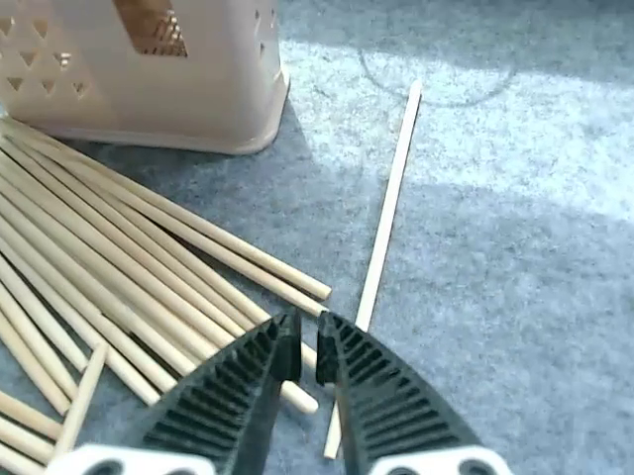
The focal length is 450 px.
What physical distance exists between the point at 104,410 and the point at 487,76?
0.25 metres

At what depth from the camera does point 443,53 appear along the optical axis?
0.873 ft

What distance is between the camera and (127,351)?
0.17 meters

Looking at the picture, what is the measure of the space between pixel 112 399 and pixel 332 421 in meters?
0.08

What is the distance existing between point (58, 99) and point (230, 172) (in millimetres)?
85

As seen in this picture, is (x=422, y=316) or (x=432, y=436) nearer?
(x=432, y=436)

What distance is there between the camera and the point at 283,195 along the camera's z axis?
0.21m

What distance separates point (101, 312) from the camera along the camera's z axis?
17.9cm

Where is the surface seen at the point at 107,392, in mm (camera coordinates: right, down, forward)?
(-83, 58, 167)

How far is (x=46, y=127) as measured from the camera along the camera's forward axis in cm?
22.7

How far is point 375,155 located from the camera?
0.23 metres

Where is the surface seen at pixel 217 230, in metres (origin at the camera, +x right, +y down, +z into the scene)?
(-0.049, -0.003, 0.195)

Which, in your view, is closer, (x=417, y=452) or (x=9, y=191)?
(x=417, y=452)

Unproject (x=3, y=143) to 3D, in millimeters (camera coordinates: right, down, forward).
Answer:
(-162, -47, 222)

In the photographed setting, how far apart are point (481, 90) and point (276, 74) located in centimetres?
11.4

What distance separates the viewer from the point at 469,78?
255 mm

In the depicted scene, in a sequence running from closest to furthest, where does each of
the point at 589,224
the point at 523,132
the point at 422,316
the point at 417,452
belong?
the point at 417,452, the point at 422,316, the point at 589,224, the point at 523,132

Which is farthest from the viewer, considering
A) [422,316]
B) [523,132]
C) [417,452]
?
[523,132]

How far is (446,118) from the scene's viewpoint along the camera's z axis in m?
0.24

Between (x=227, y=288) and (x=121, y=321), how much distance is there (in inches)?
1.65

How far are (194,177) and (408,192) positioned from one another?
0.10 m

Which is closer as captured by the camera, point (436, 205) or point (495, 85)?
point (436, 205)

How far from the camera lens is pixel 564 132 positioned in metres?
0.23
